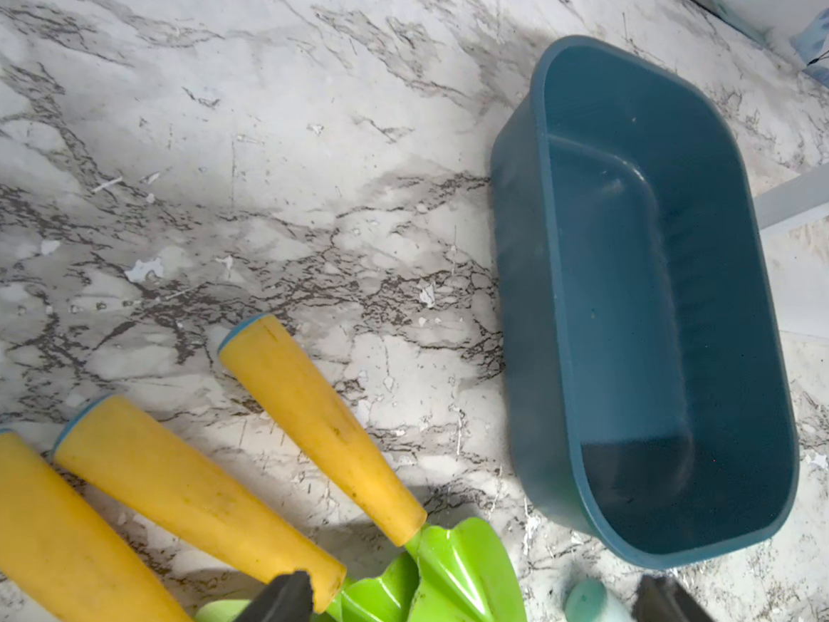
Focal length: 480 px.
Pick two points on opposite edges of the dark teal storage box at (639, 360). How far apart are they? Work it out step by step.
Real size ≈ 24.1 cm
Endpoints: (587, 37), (673, 566)
Apparent size = sqrt((673 - 587)^2 + (566 - 37)^2) = 536 px
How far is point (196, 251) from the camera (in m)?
0.20
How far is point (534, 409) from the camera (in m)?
0.22
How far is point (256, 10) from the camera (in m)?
0.23
